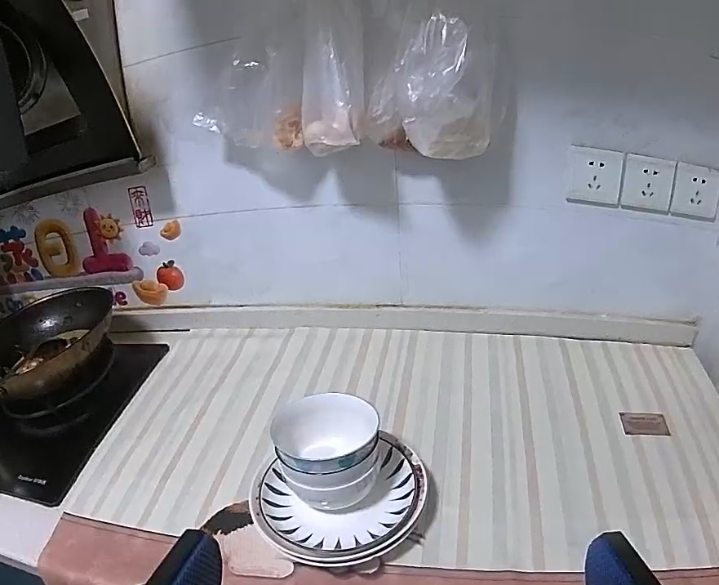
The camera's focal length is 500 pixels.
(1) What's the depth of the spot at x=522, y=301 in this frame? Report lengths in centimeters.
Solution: 87.2
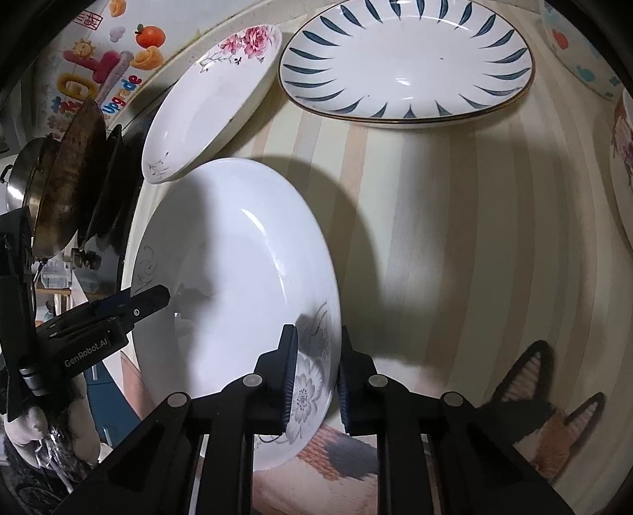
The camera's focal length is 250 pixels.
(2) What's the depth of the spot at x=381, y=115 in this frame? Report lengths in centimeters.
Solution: 12.7
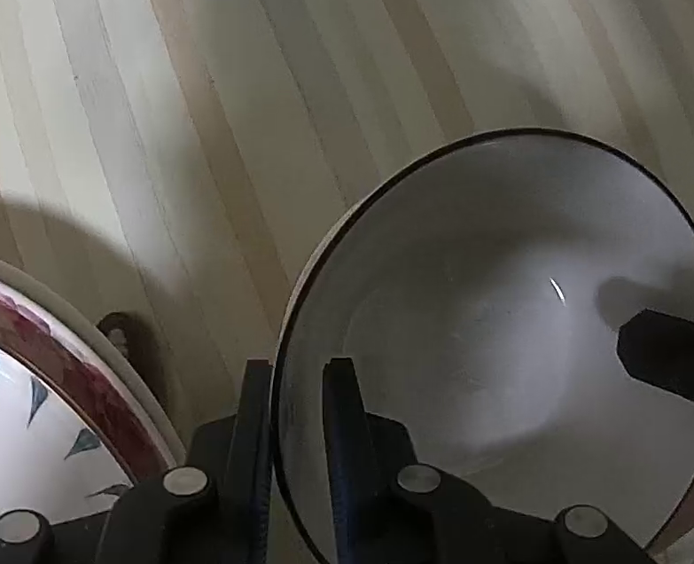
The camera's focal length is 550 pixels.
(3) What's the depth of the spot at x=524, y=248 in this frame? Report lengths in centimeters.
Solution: 14.6
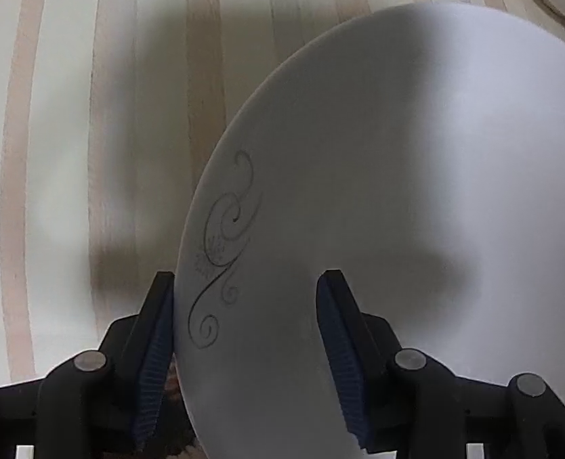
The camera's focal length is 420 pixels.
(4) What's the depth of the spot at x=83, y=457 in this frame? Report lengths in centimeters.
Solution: 5.2
